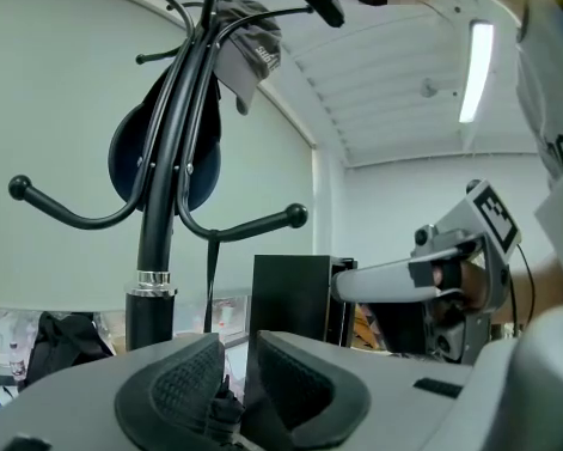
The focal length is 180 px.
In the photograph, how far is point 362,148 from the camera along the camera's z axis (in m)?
3.033

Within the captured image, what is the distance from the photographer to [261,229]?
0.507ft

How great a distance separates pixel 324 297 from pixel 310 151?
216.9 centimetres

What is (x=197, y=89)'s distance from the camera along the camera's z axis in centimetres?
18.8

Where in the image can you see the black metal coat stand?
[152,235]

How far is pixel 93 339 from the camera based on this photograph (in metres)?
0.327

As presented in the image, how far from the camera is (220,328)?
0.960m

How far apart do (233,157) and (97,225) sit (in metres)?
1.134

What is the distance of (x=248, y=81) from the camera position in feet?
0.936

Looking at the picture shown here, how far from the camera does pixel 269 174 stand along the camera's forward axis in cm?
148.9

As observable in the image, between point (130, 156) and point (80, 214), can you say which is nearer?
point (130, 156)

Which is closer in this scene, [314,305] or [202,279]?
[314,305]

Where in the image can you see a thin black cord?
(210, 287)

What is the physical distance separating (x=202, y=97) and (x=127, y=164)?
12.5 cm

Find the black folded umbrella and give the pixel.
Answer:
(218,413)

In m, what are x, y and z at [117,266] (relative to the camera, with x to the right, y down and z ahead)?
(-0.612, 0.141, 0.492)

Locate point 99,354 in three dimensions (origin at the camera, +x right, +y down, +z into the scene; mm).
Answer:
(-602, 437, 319)

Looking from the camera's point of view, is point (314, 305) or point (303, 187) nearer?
point (314, 305)

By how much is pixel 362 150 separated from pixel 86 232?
3.632 metres

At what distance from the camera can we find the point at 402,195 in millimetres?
2839
